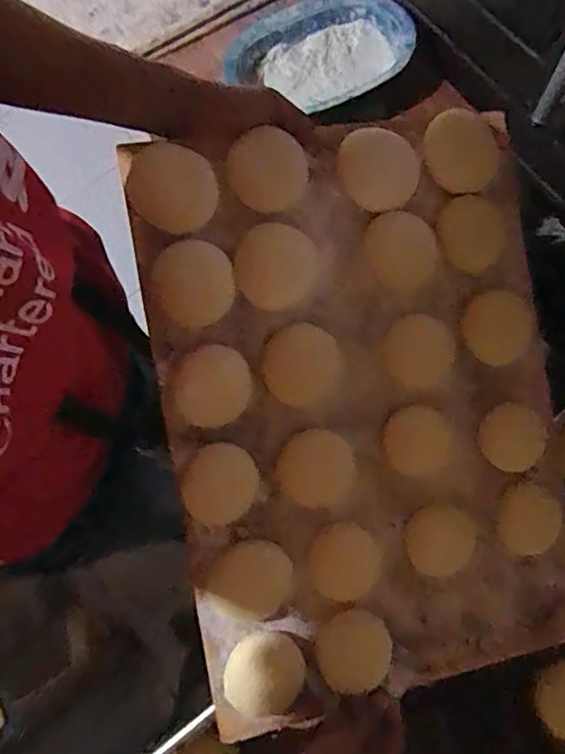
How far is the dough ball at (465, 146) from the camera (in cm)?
60.8
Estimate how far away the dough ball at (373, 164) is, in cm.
58.6
